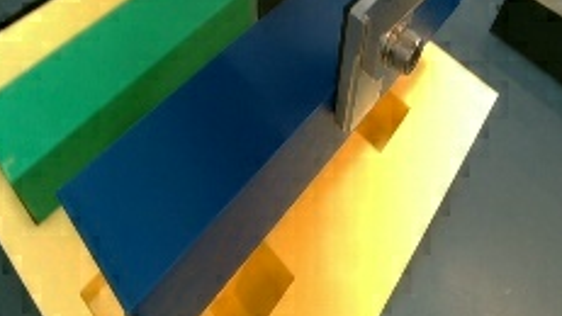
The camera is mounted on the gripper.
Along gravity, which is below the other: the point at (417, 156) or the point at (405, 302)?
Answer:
the point at (405, 302)
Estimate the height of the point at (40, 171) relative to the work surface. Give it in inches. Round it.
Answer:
3 inches
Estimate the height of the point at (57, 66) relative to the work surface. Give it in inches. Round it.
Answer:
3 inches
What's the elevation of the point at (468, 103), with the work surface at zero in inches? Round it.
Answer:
2 inches
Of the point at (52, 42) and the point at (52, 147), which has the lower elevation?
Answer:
the point at (52, 42)
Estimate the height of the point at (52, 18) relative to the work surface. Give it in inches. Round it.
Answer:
2 inches
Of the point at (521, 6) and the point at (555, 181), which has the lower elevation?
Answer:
the point at (555, 181)
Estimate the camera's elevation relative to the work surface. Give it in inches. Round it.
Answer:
8 inches
